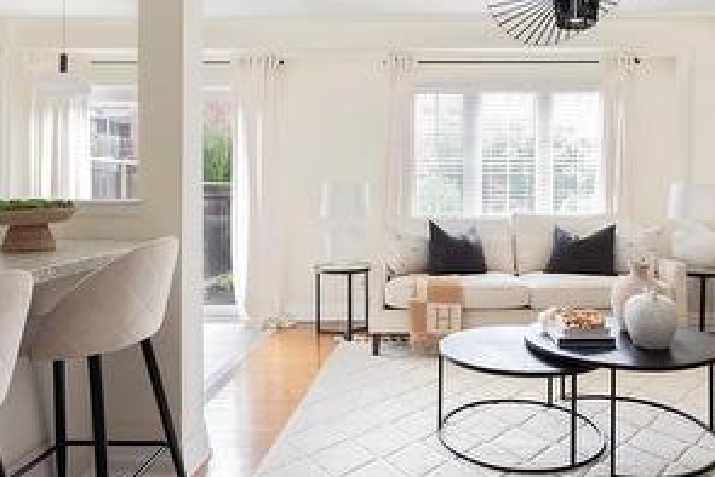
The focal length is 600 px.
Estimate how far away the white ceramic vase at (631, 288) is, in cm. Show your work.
Endpoints: (653, 265), (611, 311)
Actual span: about 28.3 cm
Apparent span = sqrt((653 - 611)^2 + (311 - 265)^2) = 62 px
Depth = focal length * actual span / apparent span = 600 * 28.3 / 62 = 273.9 cm
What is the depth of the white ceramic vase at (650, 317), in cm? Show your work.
Endpoints: (649, 290), (649, 351)
Actual span: about 24.5 cm
Apparent span = 351 - 290 = 61 px
Depth = focal length * actual span / apparent span = 600 * 24.5 / 61 = 241.0 cm
